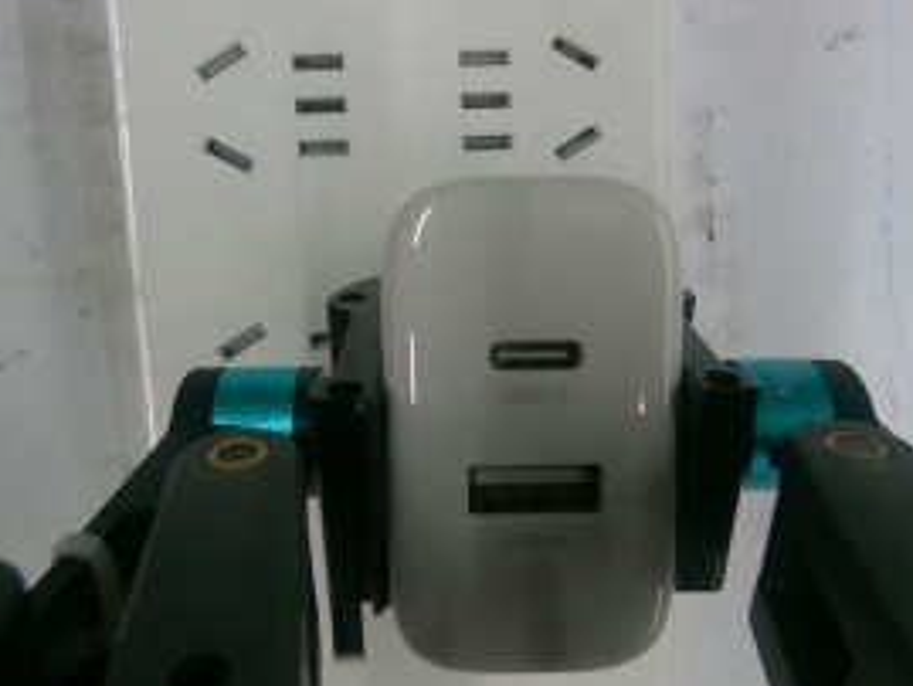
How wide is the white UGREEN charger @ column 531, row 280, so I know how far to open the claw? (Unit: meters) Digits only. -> 0.033
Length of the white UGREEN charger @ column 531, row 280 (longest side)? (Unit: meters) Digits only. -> 0.059
